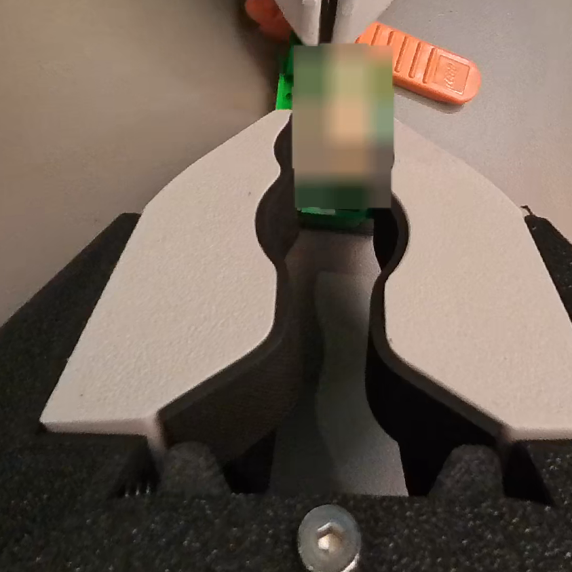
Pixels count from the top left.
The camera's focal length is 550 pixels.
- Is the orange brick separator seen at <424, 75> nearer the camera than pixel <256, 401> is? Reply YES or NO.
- NO.
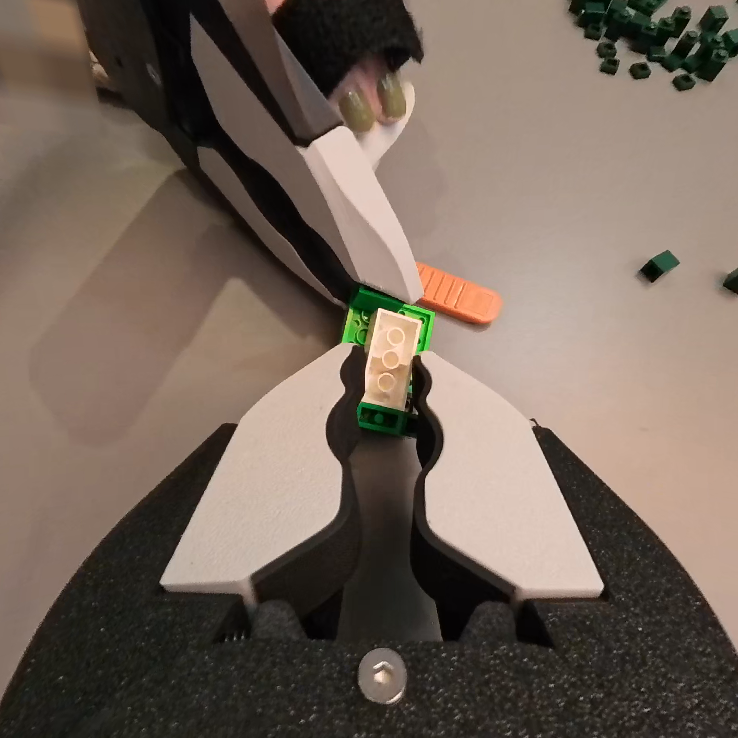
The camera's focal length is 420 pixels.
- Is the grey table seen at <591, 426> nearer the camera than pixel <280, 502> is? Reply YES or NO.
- NO.
